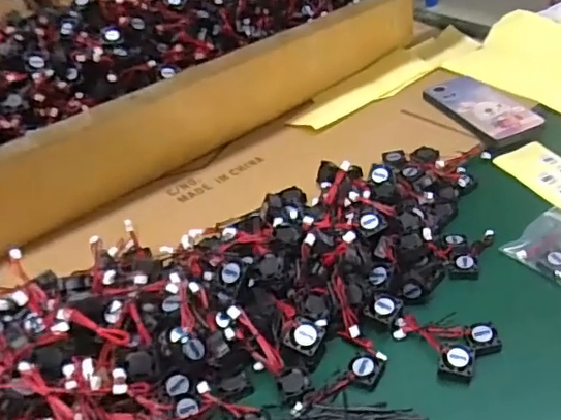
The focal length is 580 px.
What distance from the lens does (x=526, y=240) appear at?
0.505 meters

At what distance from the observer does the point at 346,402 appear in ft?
1.396

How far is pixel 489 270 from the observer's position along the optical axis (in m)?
0.493

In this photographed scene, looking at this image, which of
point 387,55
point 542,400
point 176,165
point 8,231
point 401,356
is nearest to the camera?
point 542,400

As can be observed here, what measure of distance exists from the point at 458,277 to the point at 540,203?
134mm

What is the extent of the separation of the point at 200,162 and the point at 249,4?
1.208 ft

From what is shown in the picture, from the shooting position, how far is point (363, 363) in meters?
0.436

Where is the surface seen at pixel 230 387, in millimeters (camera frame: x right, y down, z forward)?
(-34, 133, 448)

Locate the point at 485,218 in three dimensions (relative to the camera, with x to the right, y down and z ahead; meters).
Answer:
(0.200, 0.008, 0.546)

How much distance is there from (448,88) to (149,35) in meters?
0.424

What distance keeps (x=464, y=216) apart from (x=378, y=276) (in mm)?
134

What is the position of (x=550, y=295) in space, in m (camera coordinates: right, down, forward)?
(0.228, 0.073, 0.460)

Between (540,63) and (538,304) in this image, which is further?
(540,63)

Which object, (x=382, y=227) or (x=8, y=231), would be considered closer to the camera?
(x=382, y=227)

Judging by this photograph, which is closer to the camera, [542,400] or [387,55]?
[542,400]

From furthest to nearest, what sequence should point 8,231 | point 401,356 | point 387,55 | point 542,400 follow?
point 387,55
point 8,231
point 401,356
point 542,400

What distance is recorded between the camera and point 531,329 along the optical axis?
440 millimetres

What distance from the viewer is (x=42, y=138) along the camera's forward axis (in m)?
0.624

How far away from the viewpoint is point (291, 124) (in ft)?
2.390

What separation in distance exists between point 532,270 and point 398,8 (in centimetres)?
47.1

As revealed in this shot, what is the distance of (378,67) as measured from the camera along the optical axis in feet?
2.668

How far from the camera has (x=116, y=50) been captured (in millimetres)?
845

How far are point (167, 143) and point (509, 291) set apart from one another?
1.344ft
